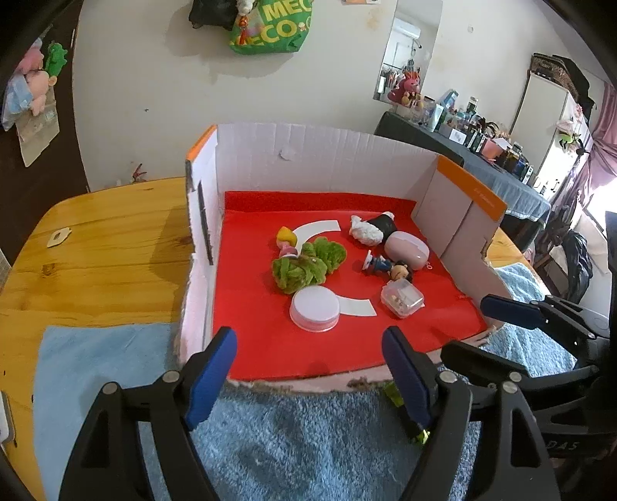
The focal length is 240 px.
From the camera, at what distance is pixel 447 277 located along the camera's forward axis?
9.52 inches

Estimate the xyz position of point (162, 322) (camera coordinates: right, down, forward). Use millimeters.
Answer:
(-119, 44, 161)

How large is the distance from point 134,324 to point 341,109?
1318 millimetres

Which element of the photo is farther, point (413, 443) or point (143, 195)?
point (143, 195)

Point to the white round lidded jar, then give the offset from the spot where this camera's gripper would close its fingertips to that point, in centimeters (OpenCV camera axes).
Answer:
(315, 309), offset (0.5, -0.3, 4.6)

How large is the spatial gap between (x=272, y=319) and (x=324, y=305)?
42 mm

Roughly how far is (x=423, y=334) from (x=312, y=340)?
98 mm

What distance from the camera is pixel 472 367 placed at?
0.308 feet

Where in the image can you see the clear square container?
(402,299)

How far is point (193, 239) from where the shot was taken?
153 millimetres

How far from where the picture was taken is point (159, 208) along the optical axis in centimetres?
26.7

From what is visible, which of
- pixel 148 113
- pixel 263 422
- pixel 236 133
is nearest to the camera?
pixel 263 422

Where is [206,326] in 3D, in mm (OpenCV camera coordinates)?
(-77, 44, 163)

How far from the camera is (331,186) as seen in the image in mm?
272

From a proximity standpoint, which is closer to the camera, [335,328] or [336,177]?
[335,328]

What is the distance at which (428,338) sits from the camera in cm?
18.2

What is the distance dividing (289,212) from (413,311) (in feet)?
0.591

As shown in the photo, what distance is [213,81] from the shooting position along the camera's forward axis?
2.653 feet

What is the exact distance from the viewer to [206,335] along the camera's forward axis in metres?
0.157
